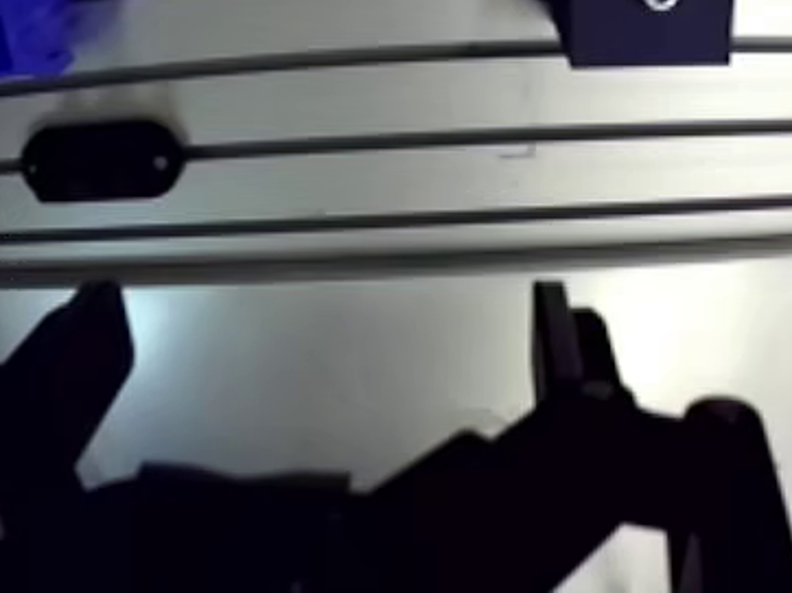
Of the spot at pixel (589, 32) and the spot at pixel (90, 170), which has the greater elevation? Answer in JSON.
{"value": "spot at pixel (589, 32)"}
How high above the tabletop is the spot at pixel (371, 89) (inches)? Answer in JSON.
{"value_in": 0.0}
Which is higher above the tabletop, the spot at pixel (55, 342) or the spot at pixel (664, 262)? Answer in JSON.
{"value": "spot at pixel (55, 342)"}
